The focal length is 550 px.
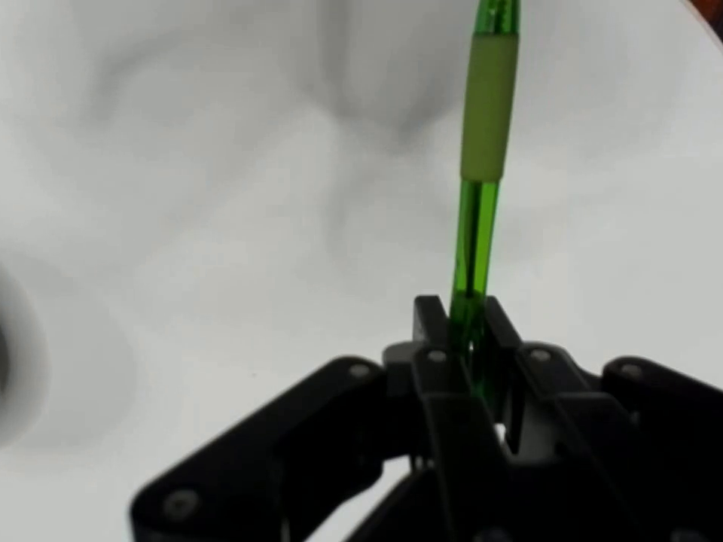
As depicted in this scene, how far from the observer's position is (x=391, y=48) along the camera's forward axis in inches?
9.29

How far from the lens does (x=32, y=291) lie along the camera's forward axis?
0.295 meters

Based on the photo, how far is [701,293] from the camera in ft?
0.969

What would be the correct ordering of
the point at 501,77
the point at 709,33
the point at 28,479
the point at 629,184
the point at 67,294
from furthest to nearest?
the point at 28,479 → the point at 67,294 → the point at 629,184 → the point at 709,33 → the point at 501,77

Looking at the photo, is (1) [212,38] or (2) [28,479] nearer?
(1) [212,38]

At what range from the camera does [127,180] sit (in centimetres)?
26.4

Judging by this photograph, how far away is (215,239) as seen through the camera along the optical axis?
28.0 cm

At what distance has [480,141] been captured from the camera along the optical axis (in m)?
0.138

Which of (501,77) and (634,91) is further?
(634,91)

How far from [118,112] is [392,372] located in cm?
19.4

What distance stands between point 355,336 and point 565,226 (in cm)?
12.4

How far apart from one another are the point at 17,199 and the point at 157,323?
9.2 cm

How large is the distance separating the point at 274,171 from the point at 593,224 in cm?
15.9

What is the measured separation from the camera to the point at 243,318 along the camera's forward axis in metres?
0.302

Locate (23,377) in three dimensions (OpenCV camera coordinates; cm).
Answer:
(-20.0, 6.3, 32.3)

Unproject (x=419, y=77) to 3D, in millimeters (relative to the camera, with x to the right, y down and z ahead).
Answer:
(25, -85, 242)

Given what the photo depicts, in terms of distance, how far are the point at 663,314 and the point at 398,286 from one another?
0.475 feet

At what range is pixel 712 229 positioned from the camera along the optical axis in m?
0.277

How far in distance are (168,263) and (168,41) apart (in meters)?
0.108

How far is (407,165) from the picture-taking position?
10.28 inches

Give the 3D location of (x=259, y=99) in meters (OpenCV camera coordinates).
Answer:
(-0.046, -0.077, 0.247)

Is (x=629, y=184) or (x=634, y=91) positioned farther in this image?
(x=629, y=184)

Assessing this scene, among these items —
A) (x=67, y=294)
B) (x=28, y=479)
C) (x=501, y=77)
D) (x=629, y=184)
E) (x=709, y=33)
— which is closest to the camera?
(x=501, y=77)
